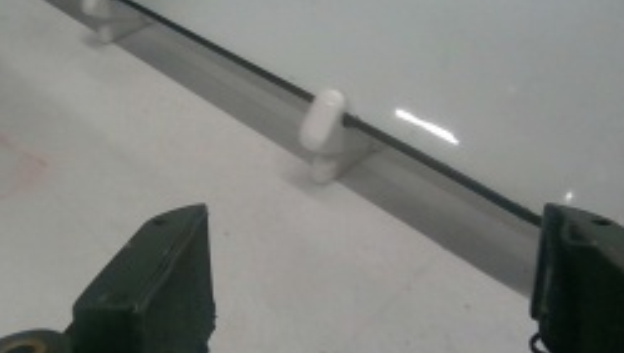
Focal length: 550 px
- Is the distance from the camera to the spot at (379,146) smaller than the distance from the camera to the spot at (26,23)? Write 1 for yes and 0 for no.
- 1
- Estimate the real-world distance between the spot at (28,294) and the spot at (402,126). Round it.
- 14 centimetres
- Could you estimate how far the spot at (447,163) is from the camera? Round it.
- 17 centimetres
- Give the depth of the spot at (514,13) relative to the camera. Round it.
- 16 centimetres
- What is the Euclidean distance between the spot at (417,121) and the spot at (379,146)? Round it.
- 4 centimetres
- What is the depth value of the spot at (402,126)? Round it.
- 18 centimetres
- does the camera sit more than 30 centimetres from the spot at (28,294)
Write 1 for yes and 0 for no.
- 0
